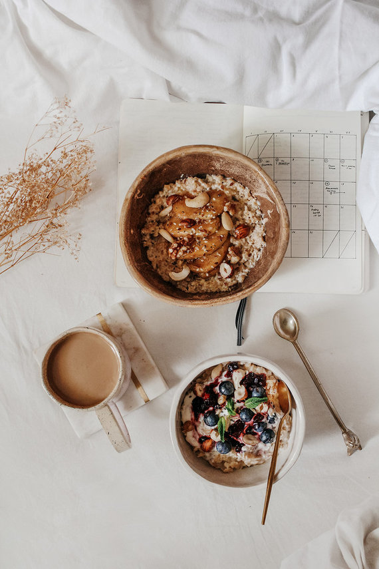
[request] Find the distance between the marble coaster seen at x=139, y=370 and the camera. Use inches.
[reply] 28.1
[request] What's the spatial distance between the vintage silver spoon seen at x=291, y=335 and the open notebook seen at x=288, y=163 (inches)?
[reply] 7.5
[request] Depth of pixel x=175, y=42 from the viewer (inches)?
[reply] 26.3
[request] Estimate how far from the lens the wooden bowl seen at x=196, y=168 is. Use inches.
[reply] 26.8
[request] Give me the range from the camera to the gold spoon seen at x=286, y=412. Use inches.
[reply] 26.5
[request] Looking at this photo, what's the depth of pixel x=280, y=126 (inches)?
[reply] 28.1
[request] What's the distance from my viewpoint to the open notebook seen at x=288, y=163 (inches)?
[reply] 28.1
